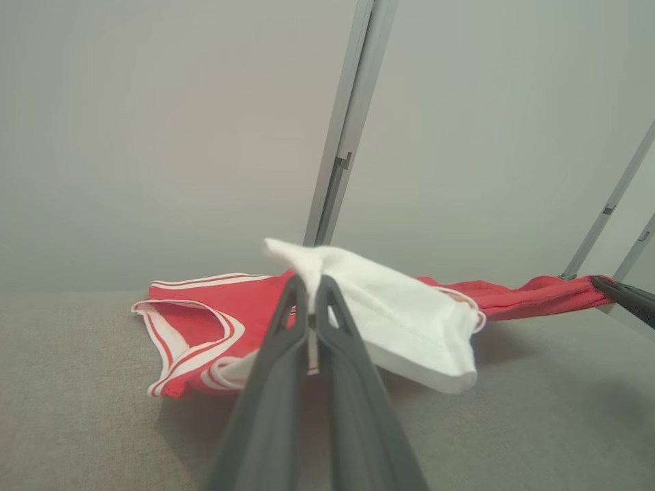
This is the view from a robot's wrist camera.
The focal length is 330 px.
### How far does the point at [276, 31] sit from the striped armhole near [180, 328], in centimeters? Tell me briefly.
Straight-line distance, the striped armhole near [180, 328] to the point at [276, 31]: 46.3 centimeters.

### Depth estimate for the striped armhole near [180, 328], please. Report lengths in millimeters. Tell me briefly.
Looking through the camera, the striped armhole near [180, 328] is about 286 millimeters away.

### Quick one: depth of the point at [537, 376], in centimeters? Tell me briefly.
The point at [537, 376] sits 37.3 centimeters from the camera.

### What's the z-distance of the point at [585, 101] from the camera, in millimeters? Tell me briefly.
The camera sees the point at [585, 101] at a depth of 845 millimeters.

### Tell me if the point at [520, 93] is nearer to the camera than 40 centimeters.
no

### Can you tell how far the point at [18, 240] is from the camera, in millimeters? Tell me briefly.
Measured from the camera, the point at [18, 240] is 471 millimeters away.

